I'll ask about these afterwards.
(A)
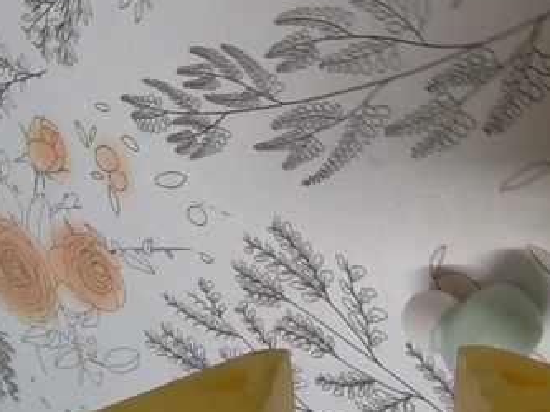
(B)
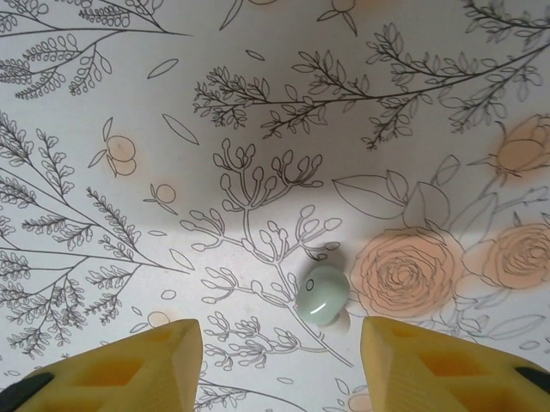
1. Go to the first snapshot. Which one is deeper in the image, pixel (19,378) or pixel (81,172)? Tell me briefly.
Pixel (19,378), by depth.
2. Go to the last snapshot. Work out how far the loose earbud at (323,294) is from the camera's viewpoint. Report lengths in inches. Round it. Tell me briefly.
It's roughly 4 inches from the lens.
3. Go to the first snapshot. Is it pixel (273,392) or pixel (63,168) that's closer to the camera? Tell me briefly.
Should be pixel (273,392).
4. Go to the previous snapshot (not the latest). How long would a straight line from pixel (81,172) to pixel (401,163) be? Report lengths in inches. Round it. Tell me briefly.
Close to 4 inches.
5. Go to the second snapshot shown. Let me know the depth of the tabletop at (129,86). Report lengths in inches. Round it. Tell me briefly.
About 4 inches.
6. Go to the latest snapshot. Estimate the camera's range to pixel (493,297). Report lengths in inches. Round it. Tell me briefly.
That's 5 inches.
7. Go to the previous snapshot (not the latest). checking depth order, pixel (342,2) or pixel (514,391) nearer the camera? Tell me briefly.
Pretty sure it's pixel (514,391).
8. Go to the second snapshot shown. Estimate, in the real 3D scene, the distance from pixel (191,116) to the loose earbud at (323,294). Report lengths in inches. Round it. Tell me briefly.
I get 3 inches.
